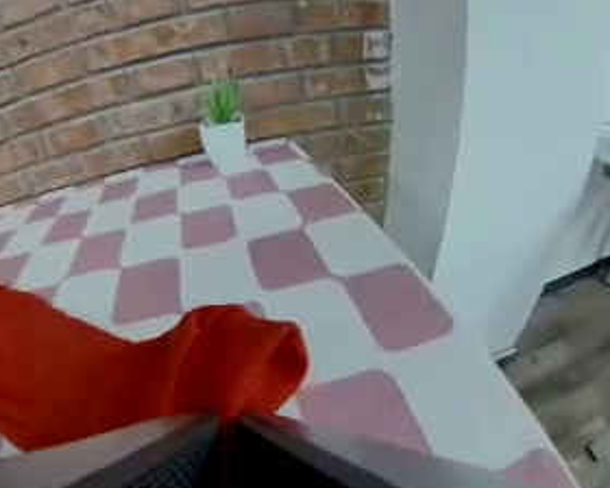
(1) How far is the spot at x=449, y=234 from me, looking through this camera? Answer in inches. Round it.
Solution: Around 24 inches.
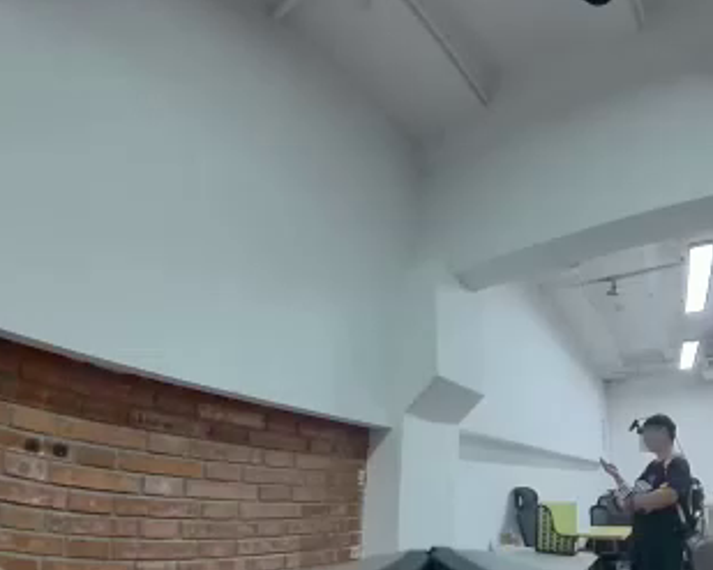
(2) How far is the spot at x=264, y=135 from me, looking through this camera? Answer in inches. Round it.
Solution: Around 52 inches.
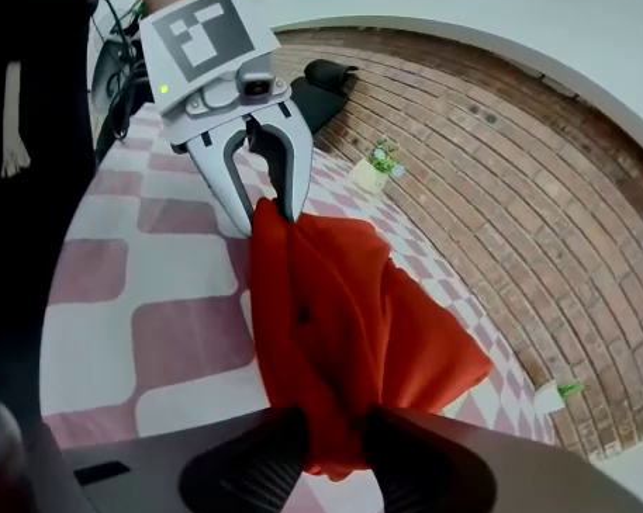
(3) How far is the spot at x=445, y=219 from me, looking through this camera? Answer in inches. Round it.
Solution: Around 25 inches.
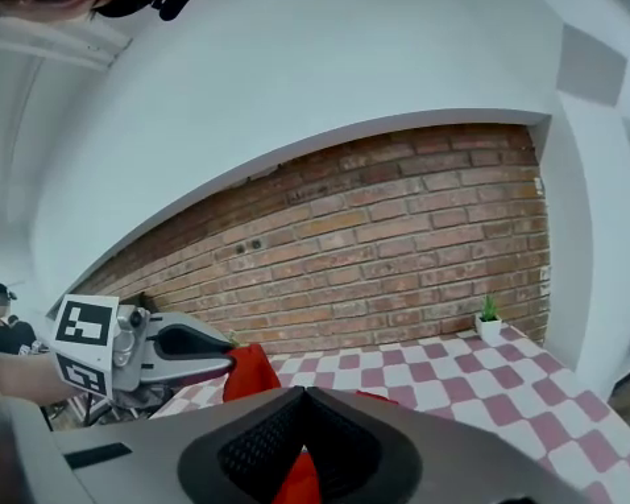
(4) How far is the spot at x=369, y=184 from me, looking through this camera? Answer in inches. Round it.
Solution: Around 24 inches.
